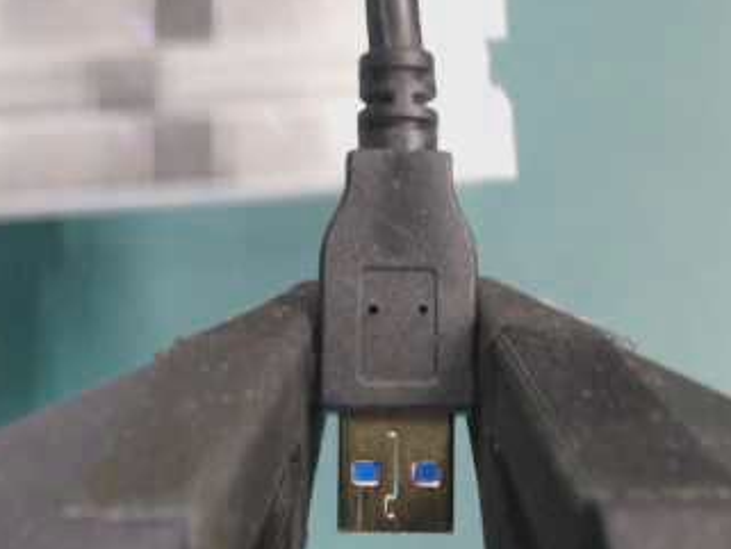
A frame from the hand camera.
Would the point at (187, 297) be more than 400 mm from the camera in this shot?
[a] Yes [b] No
b
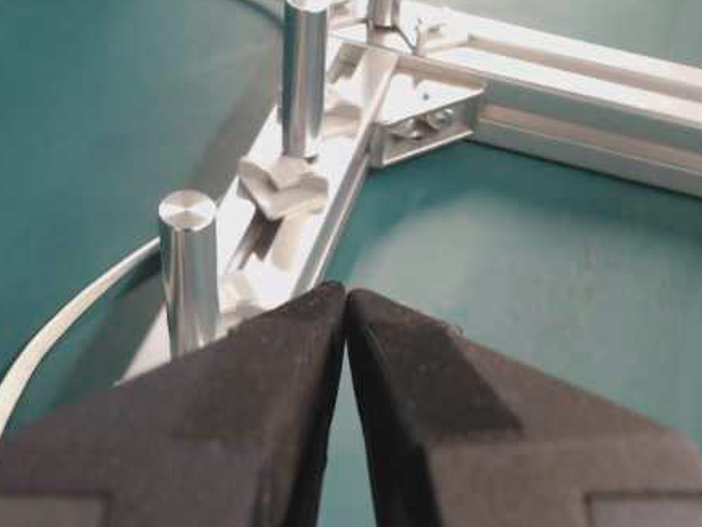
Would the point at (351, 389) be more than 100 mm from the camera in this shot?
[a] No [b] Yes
b
